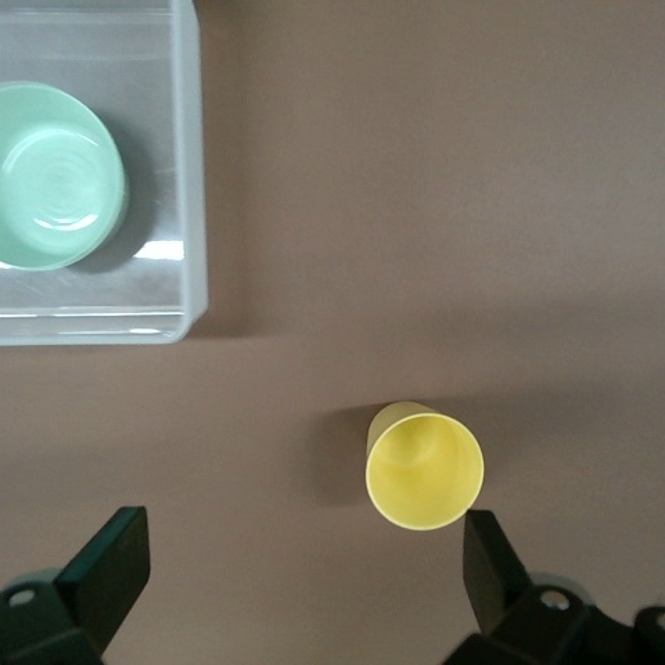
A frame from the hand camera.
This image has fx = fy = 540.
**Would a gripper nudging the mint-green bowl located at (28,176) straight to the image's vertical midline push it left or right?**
Right.

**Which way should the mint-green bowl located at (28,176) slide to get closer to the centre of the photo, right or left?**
Right.

